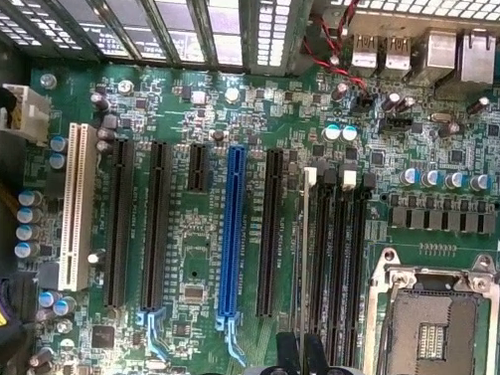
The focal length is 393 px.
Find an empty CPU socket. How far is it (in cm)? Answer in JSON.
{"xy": [433, 326], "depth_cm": 21.9}
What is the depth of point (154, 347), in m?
0.197
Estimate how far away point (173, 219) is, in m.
0.214
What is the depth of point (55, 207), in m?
0.211
